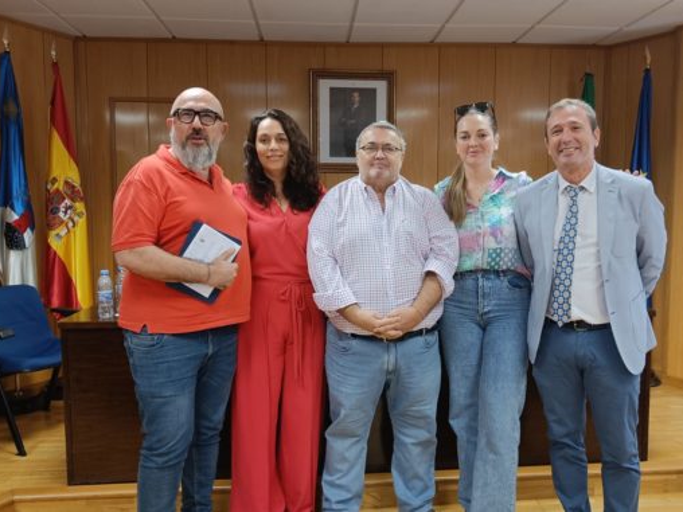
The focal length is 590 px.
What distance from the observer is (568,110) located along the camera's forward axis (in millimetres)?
1952

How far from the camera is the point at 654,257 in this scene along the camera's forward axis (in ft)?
6.54

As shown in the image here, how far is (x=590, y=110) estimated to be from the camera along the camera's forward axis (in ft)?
6.38

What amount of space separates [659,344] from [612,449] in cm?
285

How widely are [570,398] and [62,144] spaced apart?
3.86m

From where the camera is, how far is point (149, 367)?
1.95 metres

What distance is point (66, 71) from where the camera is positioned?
4791mm

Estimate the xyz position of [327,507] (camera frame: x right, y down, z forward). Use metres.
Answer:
(-0.05, 0.91, 2.13)

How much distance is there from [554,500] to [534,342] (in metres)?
1.10

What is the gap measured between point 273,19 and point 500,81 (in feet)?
6.49

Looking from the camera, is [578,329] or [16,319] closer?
[578,329]

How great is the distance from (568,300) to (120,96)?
4.15 m

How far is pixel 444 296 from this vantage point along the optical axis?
6.70 feet

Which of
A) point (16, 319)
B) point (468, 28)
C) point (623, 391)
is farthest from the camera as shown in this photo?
point (468, 28)

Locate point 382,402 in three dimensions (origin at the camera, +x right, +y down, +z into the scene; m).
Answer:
(0.19, 0.68, 2.70)

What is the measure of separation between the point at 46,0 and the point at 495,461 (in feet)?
12.6

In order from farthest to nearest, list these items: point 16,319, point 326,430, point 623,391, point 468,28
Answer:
point 468,28, point 16,319, point 326,430, point 623,391

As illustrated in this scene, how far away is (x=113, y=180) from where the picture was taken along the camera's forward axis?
497 centimetres

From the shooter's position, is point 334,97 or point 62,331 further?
point 334,97

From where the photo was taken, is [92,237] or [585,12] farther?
[92,237]

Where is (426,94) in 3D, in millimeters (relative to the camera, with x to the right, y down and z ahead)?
(732, -1379, 4959)

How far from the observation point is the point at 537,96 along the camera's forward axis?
493cm

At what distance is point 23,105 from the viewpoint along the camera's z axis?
4400 millimetres
